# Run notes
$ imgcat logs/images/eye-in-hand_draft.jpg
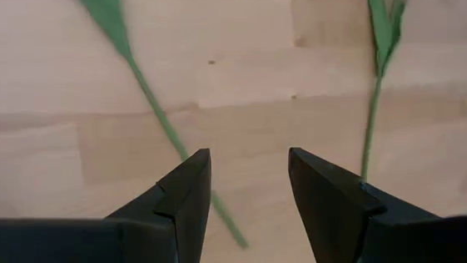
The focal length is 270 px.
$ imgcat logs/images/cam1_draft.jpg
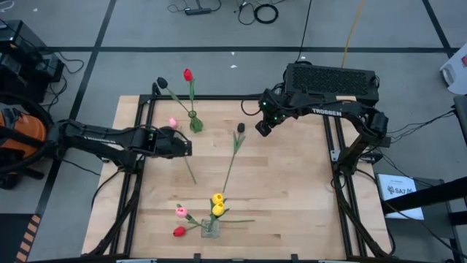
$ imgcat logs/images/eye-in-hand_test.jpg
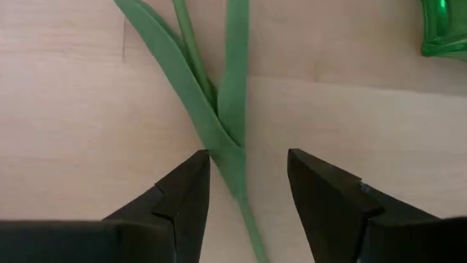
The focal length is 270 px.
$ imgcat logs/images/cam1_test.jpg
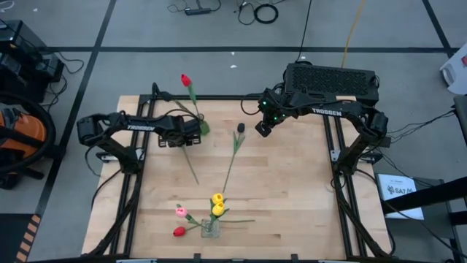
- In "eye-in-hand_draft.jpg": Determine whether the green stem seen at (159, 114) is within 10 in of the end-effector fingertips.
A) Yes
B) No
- A) Yes
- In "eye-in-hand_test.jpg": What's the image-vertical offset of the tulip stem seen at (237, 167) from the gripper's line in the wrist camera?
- Down 0.3 in.
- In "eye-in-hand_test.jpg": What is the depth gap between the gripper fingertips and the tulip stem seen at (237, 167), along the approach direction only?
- 0.3 in.
